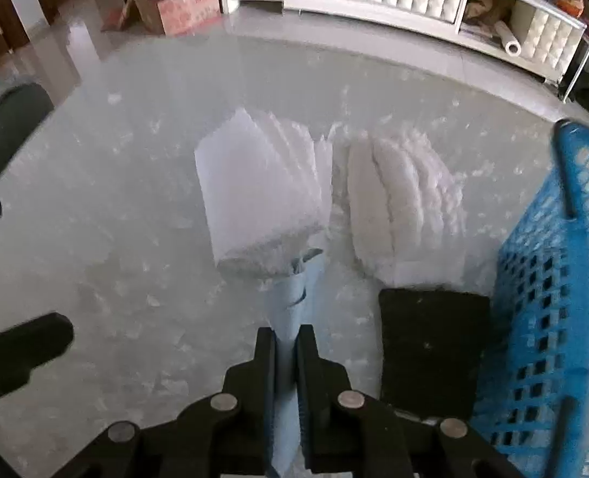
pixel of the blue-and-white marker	not in view
the surface at x=120, y=149 compared to the fluffy white cloth at x=406, y=202, nearer	the fluffy white cloth at x=406, y=202
black cloth pixel	x=431, y=348
farther object (the surface at x=319, y=237 | the surface at x=201, y=64)	the surface at x=201, y=64
viewer distance to the surface at x=159, y=51	0.374 m
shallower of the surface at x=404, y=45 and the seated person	no seated person visible
